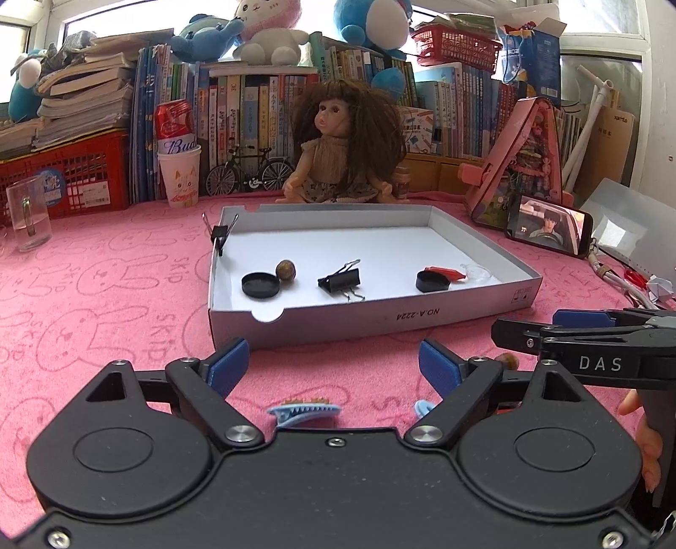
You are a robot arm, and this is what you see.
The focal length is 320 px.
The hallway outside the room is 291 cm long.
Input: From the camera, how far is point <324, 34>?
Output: Approximately 538 mm
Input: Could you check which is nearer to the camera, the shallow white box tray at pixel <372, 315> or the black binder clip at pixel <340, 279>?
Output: The shallow white box tray
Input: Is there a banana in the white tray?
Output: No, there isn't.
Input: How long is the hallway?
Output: 291 cm.
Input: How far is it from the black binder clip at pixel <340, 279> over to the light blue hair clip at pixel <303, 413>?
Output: Approximately 145 mm
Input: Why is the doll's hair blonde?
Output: It isn't blonde; it's brown.
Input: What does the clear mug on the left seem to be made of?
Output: Glass or clear plastic.
